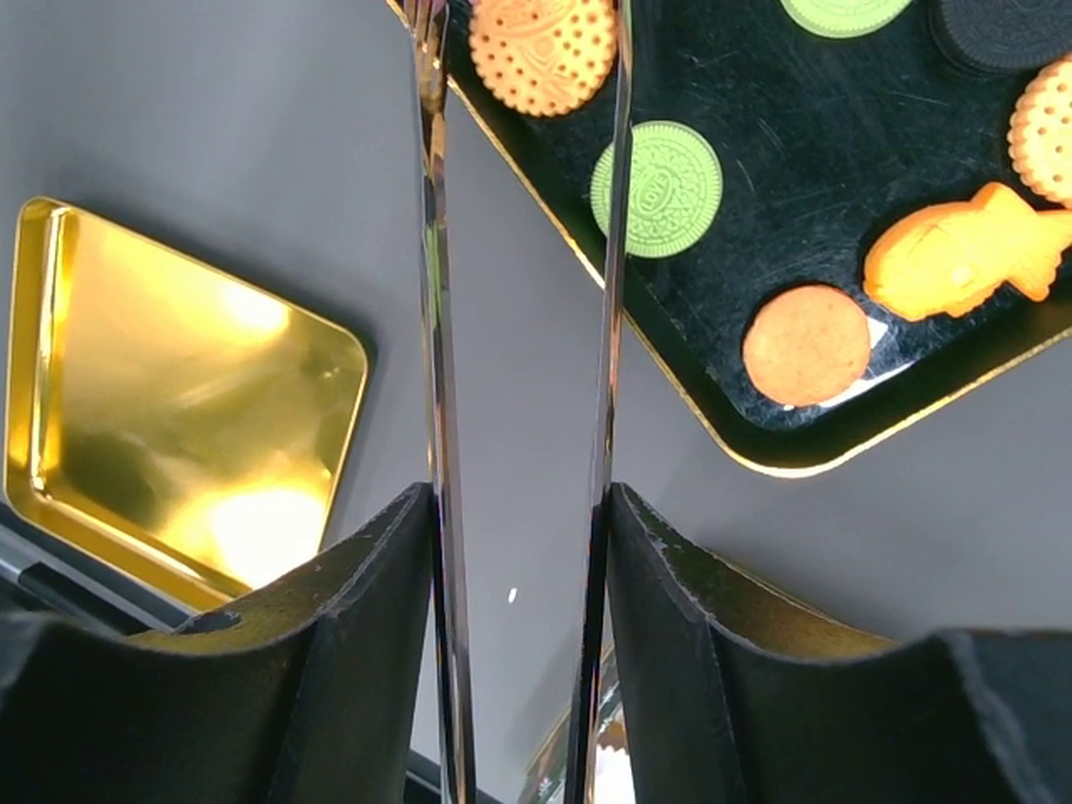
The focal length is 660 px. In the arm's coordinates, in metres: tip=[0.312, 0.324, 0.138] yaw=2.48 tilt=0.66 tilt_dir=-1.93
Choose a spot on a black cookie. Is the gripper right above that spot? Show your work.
Black cookie: at (989, 34)
Going straight down, the gripper lands at: (592, 385)
Gap right in the picture ~ 0.116 m
Gap up in the picture ~ 0.116 m
Picture right, in the arm's axes = (cos(yaw), sin(yaw)) = (cos(2.48), sin(2.48)) = (-0.789, 0.614)
Picture up, in the arm's axes = (-sin(yaw), cos(yaw)) = (-0.614, -0.789)
Move = gap right * picture right + gap up * picture up = 0.116 * (-0.789, 0.614) + 0.116 * (-0.614, -0.789) = (-0.163, -0.020) m
New position = tip + move = (0.312, 0.324) + (-0.163, -0.020) = (0.149, 0.304) m
Length of the move = sqrt((-0.163)**2 + (-0.020)**2) = 0.164 m
Lined up (within 0.02 m)? 0.164 >= 0.02, so no
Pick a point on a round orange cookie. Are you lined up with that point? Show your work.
Round orange cookie: at (541, 51)
Going straight down, the gripper lands at: (592, 385)
Gap right in the picture ~ -0.016 m
Gap up in the picture ~ 0.117 m
Picture right, in the arm's axes = (cos(yaw), sin(yaw)) = (cos(2.48), sin(2.48)) = (-0.789, 0.614)
Picture up, in the arm's axes = (-sin(yaw), cos(yaw)) = (-0.614, -0.789)
Move = gap right * picture right + gap up * picture up = -0.016 * (-0.789, 0.614) + 0.117 * (-0.614, -0.789) = (-0.059, -0.102) m
New position = tip + move = (0.312, 0.324) + (-0.059, -0.102) = (0.253, 0.222) m
Length of the move = sqrt((-0.059)**2 + (-0.102)**2) = 0.118 m
Lined up (within 0.02 m)? 0.118 >= 0.02, so no
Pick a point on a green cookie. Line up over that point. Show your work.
Green cookie: at (675, 180)
Going straight down, the gripper lands at: (592, 385)
Gap right in the picture ~ 0.029 m
Gap up in the picture ~ 0.077 m
Picture right, in the arm's axes = (cos(yaw), sin(yaw)) = (cos(2.48), sin(2.48)) = (-0.789, 0.614)
Picture up, in the arm's axes = (-sin(yaw), cos(yaw)) = (-0.614, -0.789)
Move = gap right * picture right + gap up * picture up = 0.029 * (-0.789, 0.614) + 0.077 * (-0.614, -0.789) = (-0.070, -0.043) m
New position = tip + move = (0.312, 0.324) + (-0.070, -0.043) = (0.242, 0.281) m
Length of the move = sqrt((-0.070)**2 + (-0.043)**2) = 0.082 m
Lined up before the move (within 0.02 m)? 0.082 >= 0.02, so no
